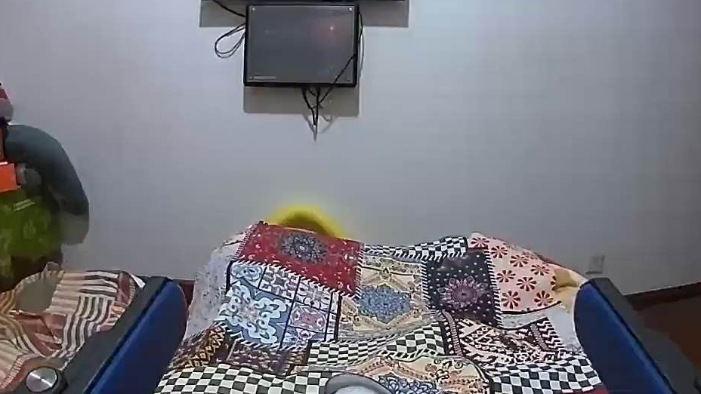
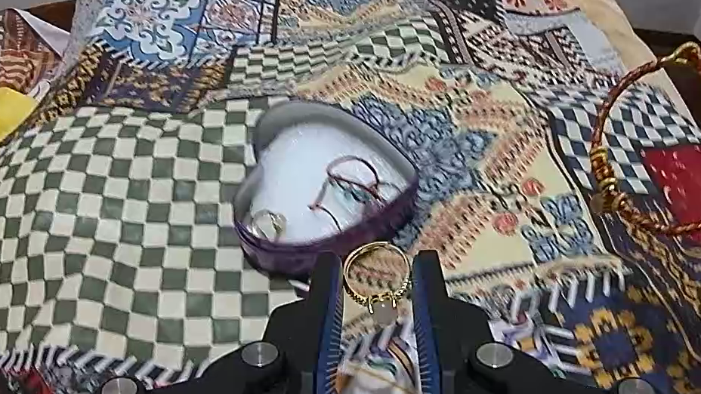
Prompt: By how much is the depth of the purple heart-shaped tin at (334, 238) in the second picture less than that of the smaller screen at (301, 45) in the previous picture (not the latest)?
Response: 1.31 metres

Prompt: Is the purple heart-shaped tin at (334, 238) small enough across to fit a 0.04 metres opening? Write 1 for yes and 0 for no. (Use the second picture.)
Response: 0

